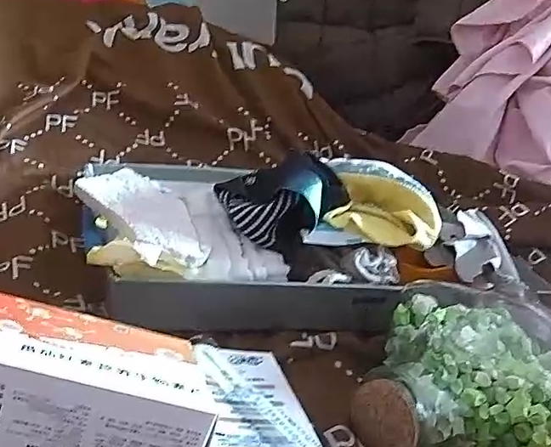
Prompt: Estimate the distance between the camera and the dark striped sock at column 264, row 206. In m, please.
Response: Approximately 0.419 m.

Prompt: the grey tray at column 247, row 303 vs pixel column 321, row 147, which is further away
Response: Pixel column 321, row 147 is the more distant one.

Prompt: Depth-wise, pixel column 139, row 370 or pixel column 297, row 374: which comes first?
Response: Pixel column 139, row 370 is nearer.

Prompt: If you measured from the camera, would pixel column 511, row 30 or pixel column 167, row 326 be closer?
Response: Pixel column 167, row 326 is the nearer one.

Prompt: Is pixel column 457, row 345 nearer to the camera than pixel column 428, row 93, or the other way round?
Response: That's pixel column 457, row 345.

